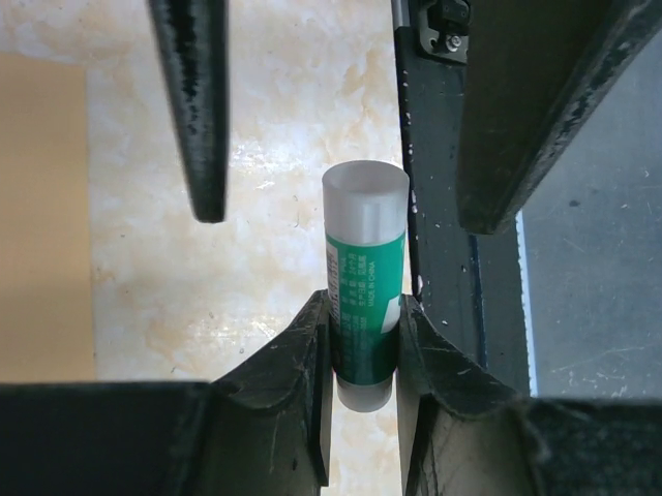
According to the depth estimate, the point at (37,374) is 22 cm from the camera.
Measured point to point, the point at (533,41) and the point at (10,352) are 25 cm apart.
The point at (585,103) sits 7 cm from the camera.
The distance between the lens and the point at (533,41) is 7 cm.
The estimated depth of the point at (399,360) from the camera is 12 cm.
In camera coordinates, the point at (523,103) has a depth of 7 cm.
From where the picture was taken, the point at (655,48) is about 57 cm away.
